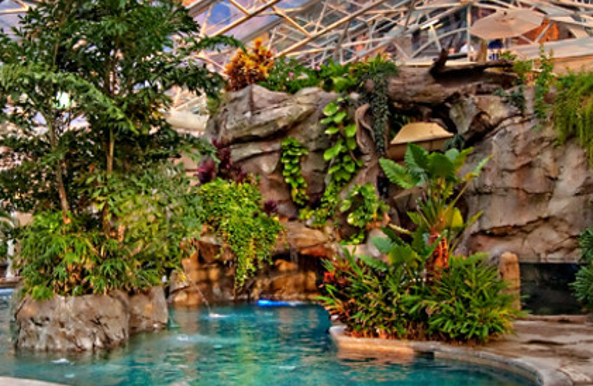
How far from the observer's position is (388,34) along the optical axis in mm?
27654

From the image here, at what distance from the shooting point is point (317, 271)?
62.2ft

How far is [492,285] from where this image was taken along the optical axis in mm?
11082

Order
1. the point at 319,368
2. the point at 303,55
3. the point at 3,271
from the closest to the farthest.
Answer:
1. the point at 319,368
2. the point at 3,271
3. the point at 303,55

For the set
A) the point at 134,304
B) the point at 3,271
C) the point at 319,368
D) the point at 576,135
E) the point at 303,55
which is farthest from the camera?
the point at 303,55

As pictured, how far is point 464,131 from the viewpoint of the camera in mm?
17864

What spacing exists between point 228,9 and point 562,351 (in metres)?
16.4

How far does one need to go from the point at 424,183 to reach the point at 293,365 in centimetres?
385

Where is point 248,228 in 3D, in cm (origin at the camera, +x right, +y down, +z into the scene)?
(-104, 77, 1729)

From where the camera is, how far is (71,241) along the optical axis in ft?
36.1

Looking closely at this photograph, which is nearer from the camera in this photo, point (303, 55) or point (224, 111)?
point (224, 111)

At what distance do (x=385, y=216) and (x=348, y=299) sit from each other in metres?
5.89

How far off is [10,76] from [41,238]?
2235mm

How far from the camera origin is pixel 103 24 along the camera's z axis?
421 inches

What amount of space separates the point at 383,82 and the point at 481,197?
3.30 metres

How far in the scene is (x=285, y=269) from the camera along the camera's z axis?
18.7 metres

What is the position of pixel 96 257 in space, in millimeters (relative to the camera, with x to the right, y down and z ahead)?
(-2846, 911, 11289)

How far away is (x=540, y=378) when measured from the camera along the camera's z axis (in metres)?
8.29

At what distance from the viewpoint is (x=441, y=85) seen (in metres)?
18.2

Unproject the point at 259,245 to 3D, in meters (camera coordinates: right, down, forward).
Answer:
(-0.81, 1.14, 17.48)

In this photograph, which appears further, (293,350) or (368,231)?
(368,231)

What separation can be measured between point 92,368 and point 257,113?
9864 millimetres

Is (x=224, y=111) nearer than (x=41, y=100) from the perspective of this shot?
No
